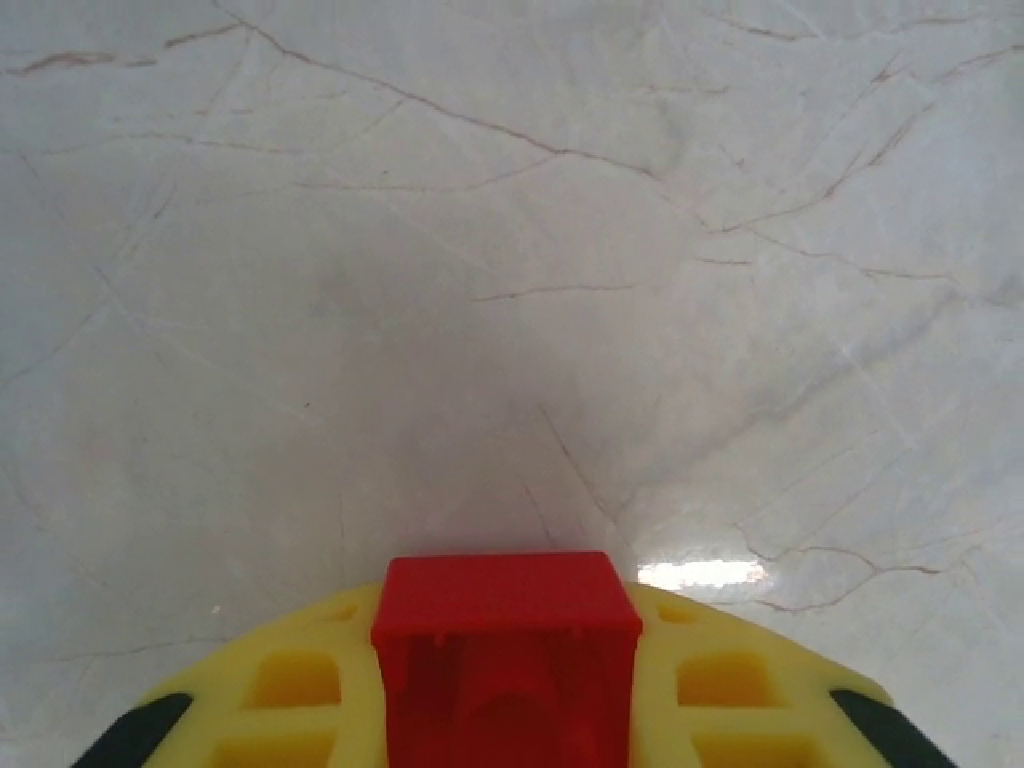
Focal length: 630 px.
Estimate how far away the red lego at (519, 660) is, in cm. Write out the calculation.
True size ≈ 2.9 cm
Opposite edges: (378, 660), (632, 660)
Size in the image = 632 − 378 = 254 px
Distance = focal length × true size / size in the image = 630 × 2.9 / 254 = 7.2 cm
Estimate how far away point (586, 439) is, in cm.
9.6
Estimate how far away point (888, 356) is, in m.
0.100
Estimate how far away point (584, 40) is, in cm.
8.7
